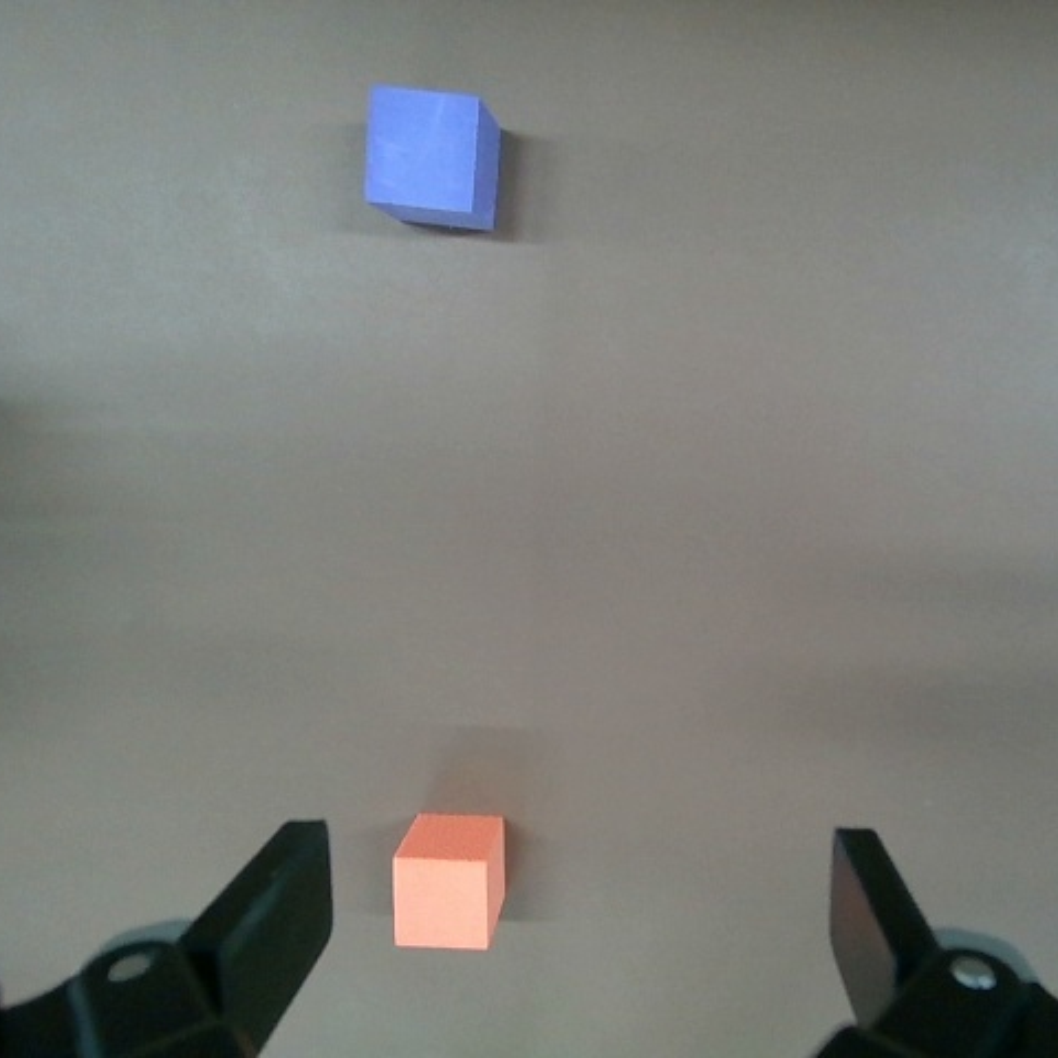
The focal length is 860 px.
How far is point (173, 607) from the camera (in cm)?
57.1
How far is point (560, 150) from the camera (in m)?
0.513
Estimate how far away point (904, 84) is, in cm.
50.3
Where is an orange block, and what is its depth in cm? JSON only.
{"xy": [450, 860], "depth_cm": 54.6}
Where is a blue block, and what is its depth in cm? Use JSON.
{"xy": [430, 142], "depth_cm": 45.8}
